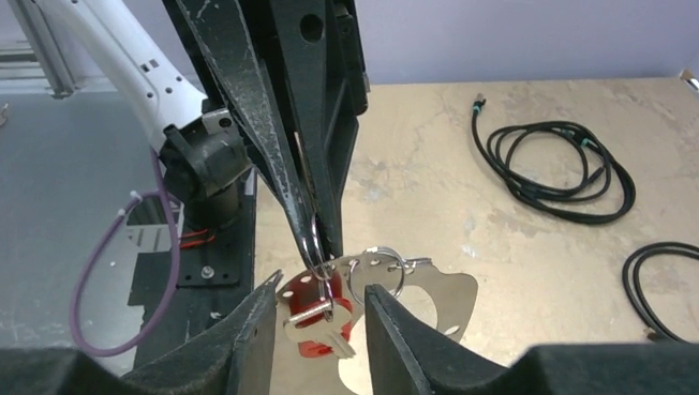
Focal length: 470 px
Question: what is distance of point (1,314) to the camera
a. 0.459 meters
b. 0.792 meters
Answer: a

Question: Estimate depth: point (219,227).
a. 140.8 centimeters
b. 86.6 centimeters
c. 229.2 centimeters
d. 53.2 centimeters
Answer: d

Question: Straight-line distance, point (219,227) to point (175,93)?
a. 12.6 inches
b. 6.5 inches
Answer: b

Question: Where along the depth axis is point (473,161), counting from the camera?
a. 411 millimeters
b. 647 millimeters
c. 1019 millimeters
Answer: b

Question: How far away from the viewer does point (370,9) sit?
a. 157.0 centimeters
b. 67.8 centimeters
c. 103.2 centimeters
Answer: b

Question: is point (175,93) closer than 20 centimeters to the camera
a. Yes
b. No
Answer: b

